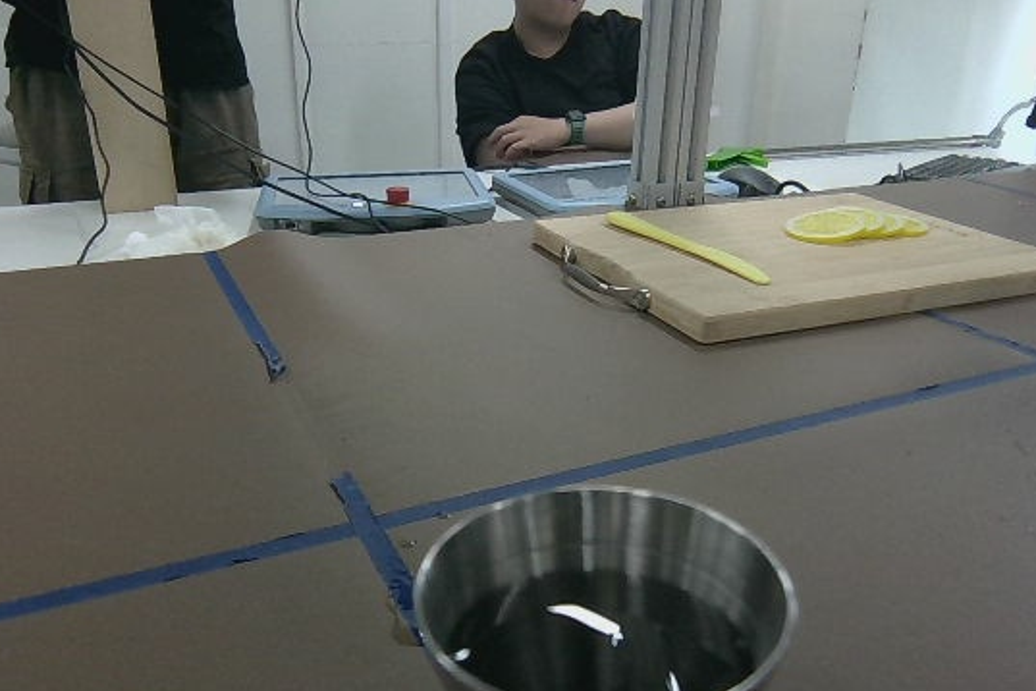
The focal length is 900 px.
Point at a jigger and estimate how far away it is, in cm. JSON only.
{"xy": [602, 649], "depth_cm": 18.6}
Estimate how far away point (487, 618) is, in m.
0.18
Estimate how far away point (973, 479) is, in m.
0.39
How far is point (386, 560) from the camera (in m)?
0.33
